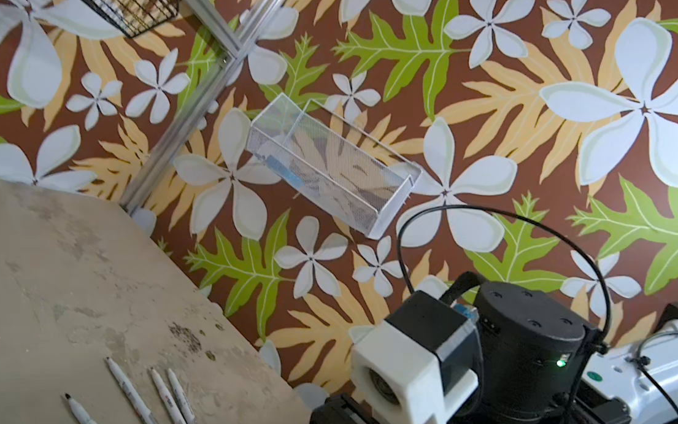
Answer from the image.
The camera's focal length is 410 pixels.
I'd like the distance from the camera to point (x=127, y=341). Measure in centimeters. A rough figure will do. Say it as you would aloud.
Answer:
forty-seven centimetres
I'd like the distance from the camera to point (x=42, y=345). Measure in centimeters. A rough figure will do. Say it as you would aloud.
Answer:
thirty-seven centimetres
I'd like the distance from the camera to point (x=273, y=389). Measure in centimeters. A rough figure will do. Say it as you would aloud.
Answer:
sixty-four centimetres
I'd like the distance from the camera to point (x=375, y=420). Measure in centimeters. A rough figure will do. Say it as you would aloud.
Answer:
twenty-three centimetres
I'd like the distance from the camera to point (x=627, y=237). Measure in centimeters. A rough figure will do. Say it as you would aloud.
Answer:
sixty-nine centimetres
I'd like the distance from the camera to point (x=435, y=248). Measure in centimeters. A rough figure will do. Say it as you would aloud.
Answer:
seventy-five centimetres
